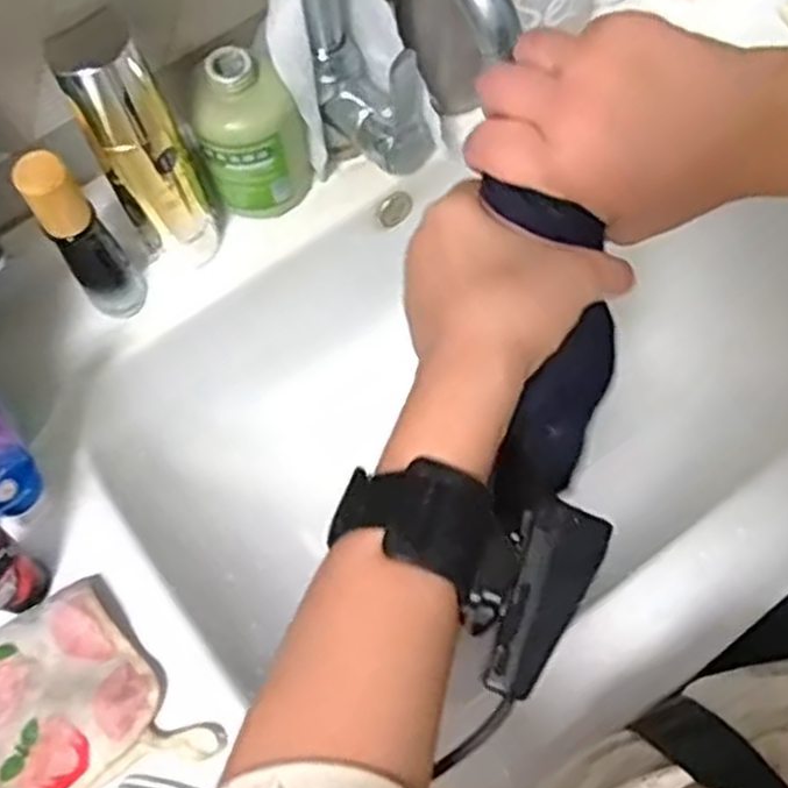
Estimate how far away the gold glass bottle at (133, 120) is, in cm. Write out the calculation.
Edges: (76, 21), (201, 263)
Physical span ≈ 15.5 cm
Span in the image = √((201 − 76)² + (263 − 21)²) = 272 px
Focal length ≈ 900 px
Distance = focal length × physical span / span in the image = 900 × 15.5 / 272 = 51.3 cm
